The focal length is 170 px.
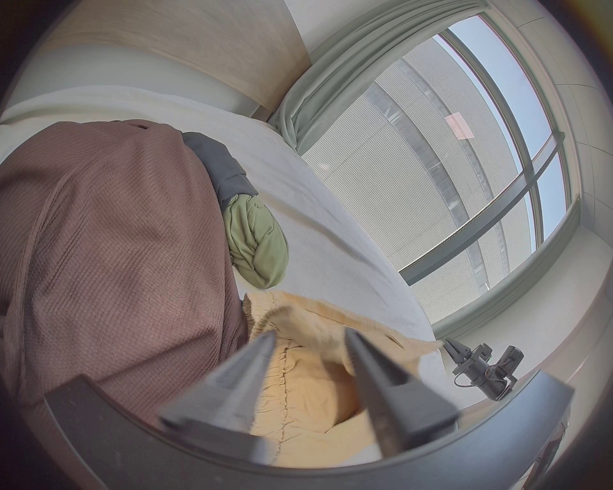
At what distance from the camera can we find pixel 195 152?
169 millimetres

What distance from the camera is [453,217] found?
1.05 meters

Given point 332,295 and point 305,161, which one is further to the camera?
point 305,161

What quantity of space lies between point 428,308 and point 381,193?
1.20 meters

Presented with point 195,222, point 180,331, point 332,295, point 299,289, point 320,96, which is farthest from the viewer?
point 320,96

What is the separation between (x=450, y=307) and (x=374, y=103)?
1.88 m

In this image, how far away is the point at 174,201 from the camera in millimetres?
117

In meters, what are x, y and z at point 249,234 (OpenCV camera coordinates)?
(-0.068, -0.013, 0.191)

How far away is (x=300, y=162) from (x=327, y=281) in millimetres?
760

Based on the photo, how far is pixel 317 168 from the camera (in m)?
1.09

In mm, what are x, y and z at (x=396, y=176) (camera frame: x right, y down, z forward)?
(630, -479, 1019)

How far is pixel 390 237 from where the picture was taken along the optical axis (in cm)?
122.8

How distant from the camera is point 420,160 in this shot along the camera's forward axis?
36.65 inches

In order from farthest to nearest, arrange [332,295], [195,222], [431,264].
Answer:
[431,264], [332,295], [195,222]

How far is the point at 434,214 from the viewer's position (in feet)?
3.53

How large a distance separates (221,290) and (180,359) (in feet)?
0.21

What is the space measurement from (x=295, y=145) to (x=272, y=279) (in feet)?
3.33

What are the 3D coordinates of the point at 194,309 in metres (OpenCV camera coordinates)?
(-0.080, 0.046, 0.100)

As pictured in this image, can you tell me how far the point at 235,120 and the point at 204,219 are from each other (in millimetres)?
581

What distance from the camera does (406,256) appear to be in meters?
1.28

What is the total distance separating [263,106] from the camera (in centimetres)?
74.9

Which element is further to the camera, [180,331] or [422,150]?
[422,150]

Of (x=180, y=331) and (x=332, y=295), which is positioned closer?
(x=180, y=331)
